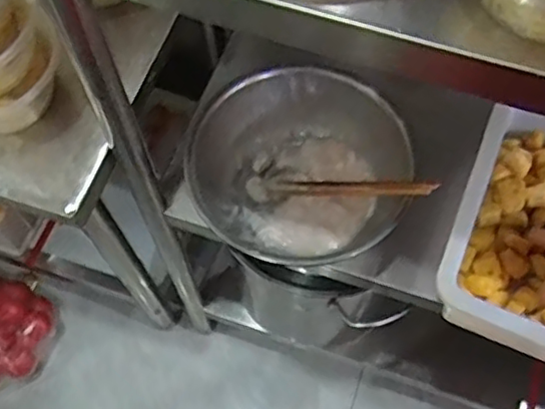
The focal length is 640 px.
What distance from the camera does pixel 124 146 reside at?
2.435 ft

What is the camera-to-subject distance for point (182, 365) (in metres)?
1.454

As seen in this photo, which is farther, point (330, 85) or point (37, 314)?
point (37, 314)

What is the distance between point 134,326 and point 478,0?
122.3cm

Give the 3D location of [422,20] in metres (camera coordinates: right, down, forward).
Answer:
(0.102, -0.124, 0.442)

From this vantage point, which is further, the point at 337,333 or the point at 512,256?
the point at 337,333

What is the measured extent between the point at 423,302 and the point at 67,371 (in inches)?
36.36

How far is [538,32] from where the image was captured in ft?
1.416

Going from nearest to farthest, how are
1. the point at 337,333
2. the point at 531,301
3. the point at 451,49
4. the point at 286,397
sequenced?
the point at 451,49 → the point at 531,301 → the point at 337,333 → the point at 286,397

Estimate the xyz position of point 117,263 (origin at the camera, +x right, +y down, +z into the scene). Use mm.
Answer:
(-267, 103, 1115)

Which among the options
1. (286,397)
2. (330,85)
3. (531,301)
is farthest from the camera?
(286,397)

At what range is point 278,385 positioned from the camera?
4.739ft

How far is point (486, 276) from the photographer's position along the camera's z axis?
0.804 meters

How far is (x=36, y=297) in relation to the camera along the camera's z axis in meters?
1.515

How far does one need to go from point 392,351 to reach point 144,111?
2.649ft

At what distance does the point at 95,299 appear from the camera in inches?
60.07

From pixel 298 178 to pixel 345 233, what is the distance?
0.100m

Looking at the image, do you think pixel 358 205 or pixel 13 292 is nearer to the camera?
pixel 358 205

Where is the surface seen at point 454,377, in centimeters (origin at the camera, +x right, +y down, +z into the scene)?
(35.1, 33.4, 122.5)

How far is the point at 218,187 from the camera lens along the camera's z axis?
0.914 metres

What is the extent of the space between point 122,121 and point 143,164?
9.5cm

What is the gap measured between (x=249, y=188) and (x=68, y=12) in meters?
0.430

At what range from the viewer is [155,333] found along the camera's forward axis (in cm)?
148.9
